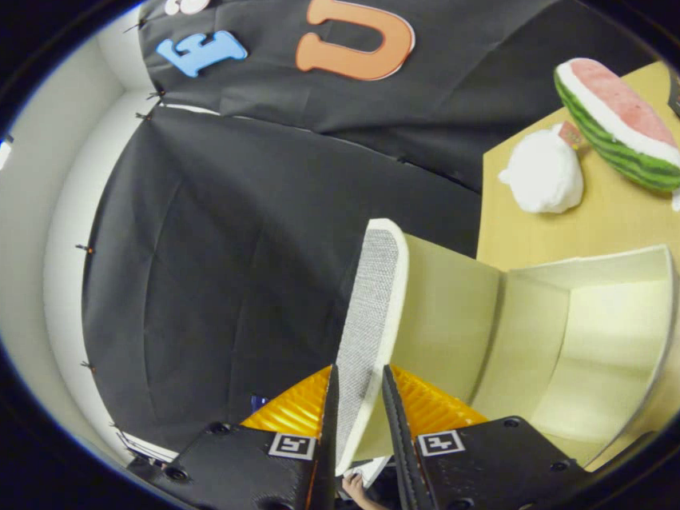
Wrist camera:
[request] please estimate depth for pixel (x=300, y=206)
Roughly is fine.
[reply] Maybe 35 in.
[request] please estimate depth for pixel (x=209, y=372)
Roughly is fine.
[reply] Maybe 31 in.
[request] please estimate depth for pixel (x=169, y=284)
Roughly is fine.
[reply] Maybe 31 in.
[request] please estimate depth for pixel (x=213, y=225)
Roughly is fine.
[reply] Maybe 33 in.
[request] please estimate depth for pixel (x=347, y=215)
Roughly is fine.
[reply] Maybe 36 in.
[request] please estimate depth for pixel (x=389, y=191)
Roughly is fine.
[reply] Maybe 36 in.
